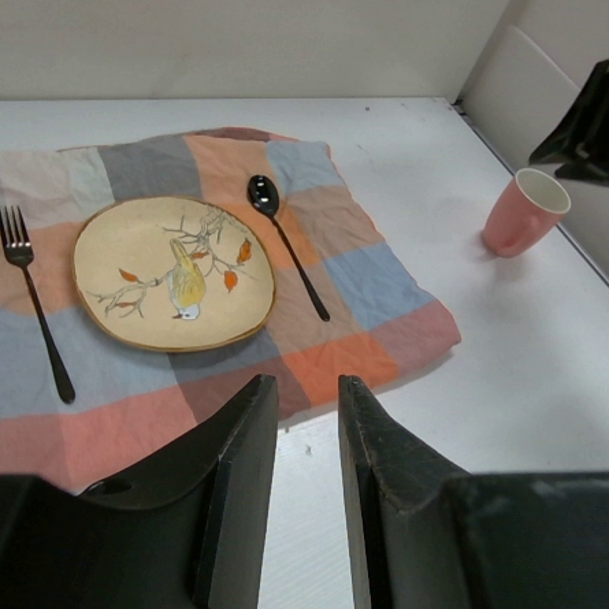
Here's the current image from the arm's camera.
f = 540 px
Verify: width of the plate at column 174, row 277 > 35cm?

nope

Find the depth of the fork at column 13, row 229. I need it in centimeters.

The camera is 49.8cm from the fork at column 13, row 229.

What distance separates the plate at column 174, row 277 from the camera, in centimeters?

About 53.6cm.

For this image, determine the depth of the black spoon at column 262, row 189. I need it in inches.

The camera is 25.0in from the black spoon at column 262, row 189.

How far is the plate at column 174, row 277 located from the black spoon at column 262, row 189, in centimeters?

I get 16.8cm.

